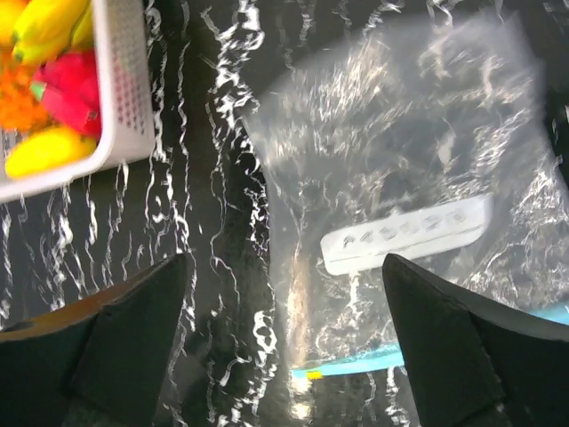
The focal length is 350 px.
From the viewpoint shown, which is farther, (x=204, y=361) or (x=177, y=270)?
(x=204, y=361)

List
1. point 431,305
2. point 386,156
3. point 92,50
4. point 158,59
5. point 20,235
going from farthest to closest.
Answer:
point 20,235, point 158,59, point 92,50, point 386,156, point 431,305

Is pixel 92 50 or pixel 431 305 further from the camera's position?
pixel 92 50

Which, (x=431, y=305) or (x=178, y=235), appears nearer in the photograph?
(x=431, y=305)

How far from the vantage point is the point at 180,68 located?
0.412 m

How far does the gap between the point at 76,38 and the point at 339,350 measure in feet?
1.323

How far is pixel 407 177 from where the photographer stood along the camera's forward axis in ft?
1.046

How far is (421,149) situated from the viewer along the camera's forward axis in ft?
1.034

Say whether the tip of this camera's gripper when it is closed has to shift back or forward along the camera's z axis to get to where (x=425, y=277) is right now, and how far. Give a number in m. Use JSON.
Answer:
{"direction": "back", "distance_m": 0.034}

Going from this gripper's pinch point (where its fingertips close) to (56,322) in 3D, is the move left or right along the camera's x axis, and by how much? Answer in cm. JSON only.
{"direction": "left", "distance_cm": 5.0}

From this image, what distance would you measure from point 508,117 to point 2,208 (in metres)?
0.666

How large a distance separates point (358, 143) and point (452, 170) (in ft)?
0.289

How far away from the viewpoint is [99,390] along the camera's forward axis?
0.259ft

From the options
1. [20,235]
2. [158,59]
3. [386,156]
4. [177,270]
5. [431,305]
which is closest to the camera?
[431,305]

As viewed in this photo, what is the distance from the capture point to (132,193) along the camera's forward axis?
0.433 metres

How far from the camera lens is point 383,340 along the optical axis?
1.057 ft

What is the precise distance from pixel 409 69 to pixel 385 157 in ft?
0.276

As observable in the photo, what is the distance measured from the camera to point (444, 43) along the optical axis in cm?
31.1

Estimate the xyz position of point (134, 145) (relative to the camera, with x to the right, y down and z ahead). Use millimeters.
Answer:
(-164, -77, 370)

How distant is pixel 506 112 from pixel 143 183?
1.279 feet

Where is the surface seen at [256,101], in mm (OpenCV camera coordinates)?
(-34, -125, 376)

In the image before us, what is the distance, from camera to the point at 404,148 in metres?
0.321

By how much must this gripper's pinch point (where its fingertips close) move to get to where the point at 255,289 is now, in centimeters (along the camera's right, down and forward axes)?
(-3.3, 5.7, 22.0)

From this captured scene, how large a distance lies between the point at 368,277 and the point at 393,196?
0.079 m

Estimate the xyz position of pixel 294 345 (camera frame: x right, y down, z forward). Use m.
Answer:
(0.007, 0.130, 0.353)

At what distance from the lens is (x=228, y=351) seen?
0.379 m

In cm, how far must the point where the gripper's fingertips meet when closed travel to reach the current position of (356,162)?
21.1
